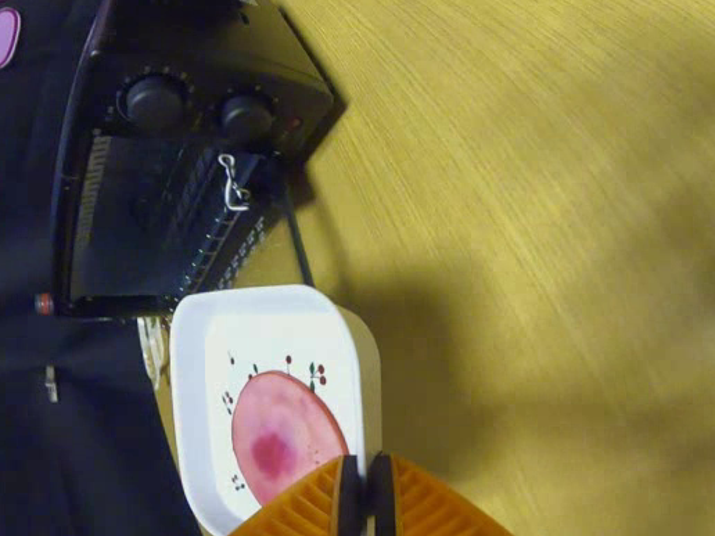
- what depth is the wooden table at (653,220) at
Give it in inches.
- 6.8 inches
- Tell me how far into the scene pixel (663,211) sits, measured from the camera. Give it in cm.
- 16.9 centimeters
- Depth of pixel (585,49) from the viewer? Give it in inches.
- 7.2 inches
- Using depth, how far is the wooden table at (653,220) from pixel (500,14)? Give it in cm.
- 16.1 centimeters
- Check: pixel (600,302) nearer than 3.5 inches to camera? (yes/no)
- No
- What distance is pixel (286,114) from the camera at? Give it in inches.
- 12.0 inches
